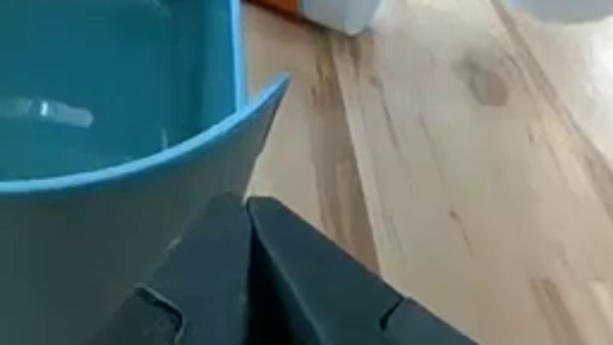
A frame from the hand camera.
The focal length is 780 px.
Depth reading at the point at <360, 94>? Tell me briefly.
In camera coordinates, the point at <360, 94> has a depth of 354 millimeters.
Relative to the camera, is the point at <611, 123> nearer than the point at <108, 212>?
No.
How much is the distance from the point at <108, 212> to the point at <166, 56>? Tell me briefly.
As the crow flies, the point at <108, 212> to the point at <166, 56> is 251 millimeters.
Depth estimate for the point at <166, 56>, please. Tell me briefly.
The estimated depth of the point at <166, 56> from the camera is 355 millimeters.
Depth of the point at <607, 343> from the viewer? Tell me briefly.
The estimated depth of the point at <607, 343> from the camera is 269 millimeters.
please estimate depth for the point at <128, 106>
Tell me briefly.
The distance from the camera to the point at <128, 106> is 324 millimeters.
